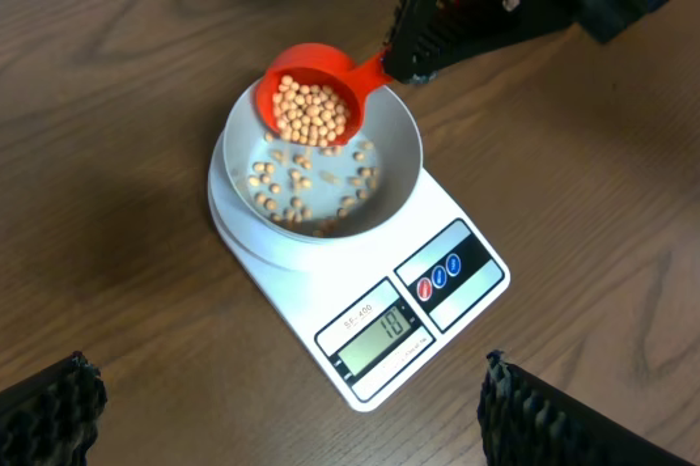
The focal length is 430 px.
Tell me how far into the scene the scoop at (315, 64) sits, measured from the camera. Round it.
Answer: Roughly 9 inches
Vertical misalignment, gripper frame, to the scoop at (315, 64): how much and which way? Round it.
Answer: 2 inches up
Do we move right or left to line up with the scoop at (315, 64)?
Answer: Right
